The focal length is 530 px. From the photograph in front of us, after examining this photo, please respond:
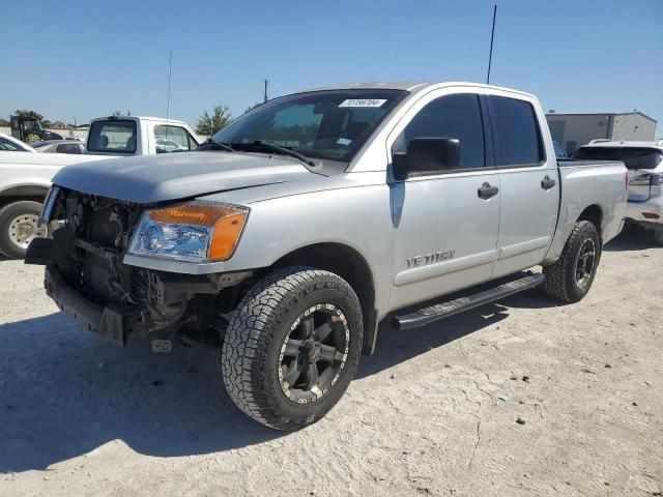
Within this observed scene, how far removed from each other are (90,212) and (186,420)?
1327 millimetres

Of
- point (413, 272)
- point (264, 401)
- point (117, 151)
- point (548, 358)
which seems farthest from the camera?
point (117, 151)

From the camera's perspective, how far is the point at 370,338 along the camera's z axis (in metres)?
3.27

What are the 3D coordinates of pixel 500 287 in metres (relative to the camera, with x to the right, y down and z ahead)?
(1.37, 0.31, 4.32)

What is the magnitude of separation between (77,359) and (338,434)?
194 cm

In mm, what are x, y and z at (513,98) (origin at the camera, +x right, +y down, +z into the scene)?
(1514, -1247, 4441)

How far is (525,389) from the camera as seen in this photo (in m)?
3.46

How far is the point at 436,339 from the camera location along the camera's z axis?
14.1 ft

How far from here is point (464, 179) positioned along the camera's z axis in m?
3.60

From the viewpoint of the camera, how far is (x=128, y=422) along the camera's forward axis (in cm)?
291

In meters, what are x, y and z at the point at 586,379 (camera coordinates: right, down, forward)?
(1.75, 0.90, 3.65)

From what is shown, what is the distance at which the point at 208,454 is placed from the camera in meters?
2.65

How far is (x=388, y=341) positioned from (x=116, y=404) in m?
2.04

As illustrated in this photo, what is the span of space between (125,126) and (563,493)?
7257 mm

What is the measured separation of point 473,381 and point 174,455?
1952 millimetres

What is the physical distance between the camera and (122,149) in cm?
775

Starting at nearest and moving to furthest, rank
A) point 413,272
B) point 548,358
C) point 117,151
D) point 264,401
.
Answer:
point 264,401 < point 413,272 < point 548,358 < point 117,151

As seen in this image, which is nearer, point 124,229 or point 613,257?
point 124,229

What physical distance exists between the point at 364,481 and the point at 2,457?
68.3 inches

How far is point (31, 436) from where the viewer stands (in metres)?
2.74

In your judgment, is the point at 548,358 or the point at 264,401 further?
the point at 548,358

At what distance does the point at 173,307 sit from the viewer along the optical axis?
2.57m
